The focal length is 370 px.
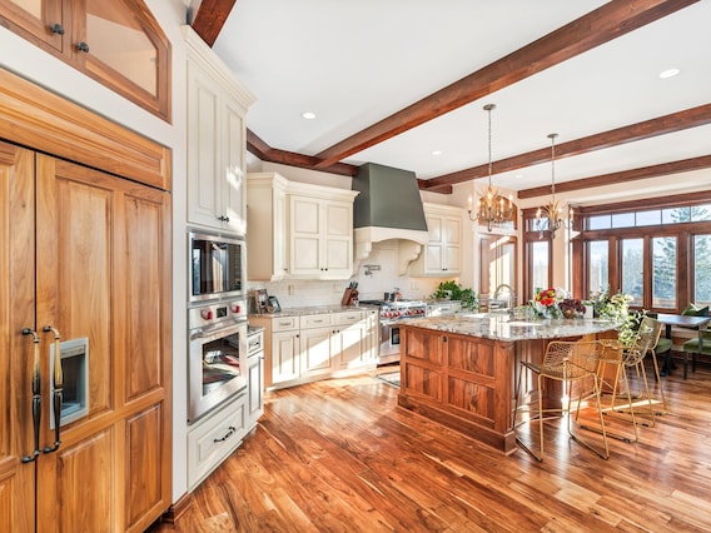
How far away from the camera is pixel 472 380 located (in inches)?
124

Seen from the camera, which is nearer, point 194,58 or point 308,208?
point 194,58

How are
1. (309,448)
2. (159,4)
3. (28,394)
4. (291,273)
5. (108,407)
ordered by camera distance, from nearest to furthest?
(28,394)
(108,407)
(159,4)
(309,448)
(291,273)

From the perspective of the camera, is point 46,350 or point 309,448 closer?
point 46,350

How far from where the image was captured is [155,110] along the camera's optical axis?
2.00 m

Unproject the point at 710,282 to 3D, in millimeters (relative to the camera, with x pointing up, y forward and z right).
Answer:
(-237, 5359, 5366)

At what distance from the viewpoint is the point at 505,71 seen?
2714 millimetres

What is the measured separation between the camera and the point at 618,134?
409cm

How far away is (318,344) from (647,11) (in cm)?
414

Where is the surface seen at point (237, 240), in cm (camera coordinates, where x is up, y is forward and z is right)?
(20, 293, -92)

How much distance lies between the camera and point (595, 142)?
14.1 ft

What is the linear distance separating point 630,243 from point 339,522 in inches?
260

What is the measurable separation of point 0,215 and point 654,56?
3951 millimetres

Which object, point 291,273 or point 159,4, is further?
point 291,273

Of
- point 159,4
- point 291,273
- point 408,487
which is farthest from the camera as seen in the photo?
point 291,273

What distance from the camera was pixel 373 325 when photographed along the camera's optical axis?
204 inches

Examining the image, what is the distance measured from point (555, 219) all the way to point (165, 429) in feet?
14.9

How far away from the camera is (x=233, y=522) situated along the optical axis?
2112 mm

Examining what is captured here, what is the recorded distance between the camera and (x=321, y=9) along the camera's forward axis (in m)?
2.27

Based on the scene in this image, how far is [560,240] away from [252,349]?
5.99m

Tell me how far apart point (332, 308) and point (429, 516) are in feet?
10.2

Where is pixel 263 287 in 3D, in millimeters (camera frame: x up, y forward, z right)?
(-265, 4764, -1166)

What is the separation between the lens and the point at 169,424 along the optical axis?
210 centimetres
